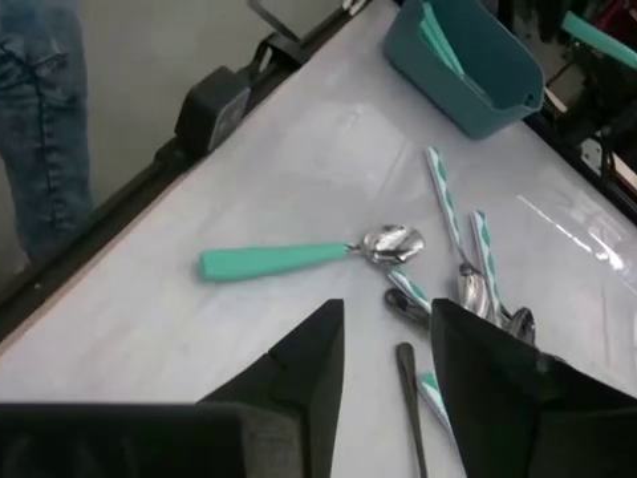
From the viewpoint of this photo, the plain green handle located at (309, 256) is 306 mm away.
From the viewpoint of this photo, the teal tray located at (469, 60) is 567 mm away.
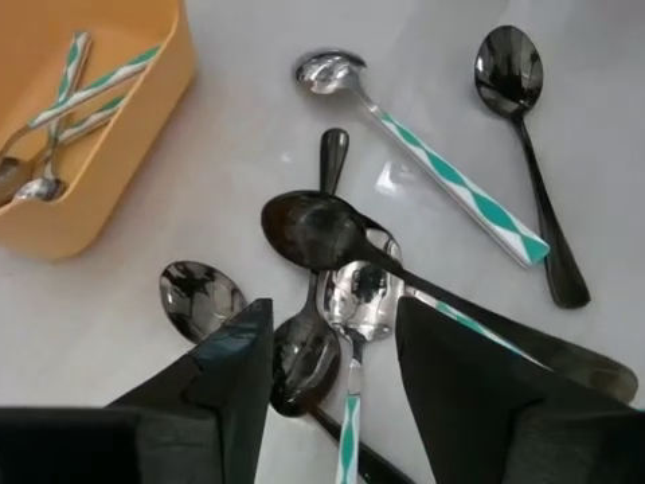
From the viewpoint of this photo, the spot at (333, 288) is 239 mm away.
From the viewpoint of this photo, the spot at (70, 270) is 269 mm away.
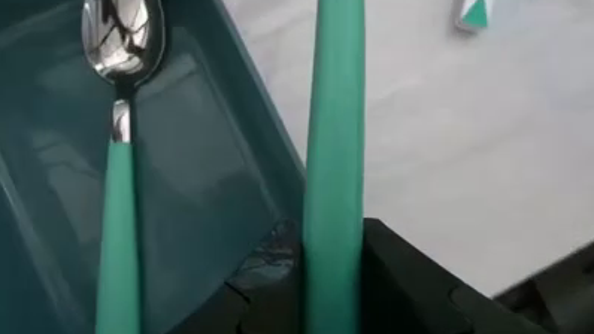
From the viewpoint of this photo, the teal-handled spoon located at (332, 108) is 96 mm away.
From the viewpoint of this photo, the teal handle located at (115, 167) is 221 mm away.
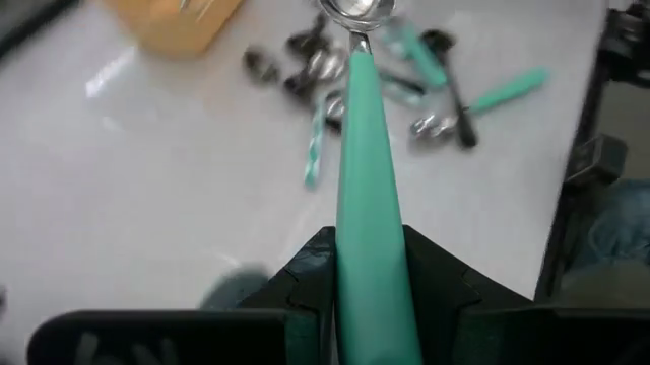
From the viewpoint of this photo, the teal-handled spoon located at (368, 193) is 95 mm away.
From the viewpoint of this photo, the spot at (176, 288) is 315 mm away.
